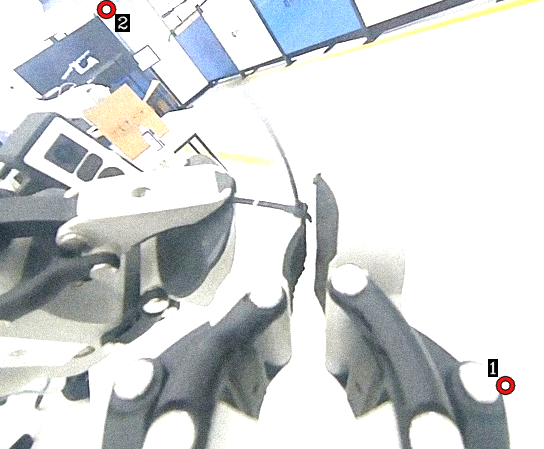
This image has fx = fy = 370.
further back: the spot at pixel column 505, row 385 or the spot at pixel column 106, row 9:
the spot at pixel column 106, row 9
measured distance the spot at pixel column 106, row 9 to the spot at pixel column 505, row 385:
5.01m
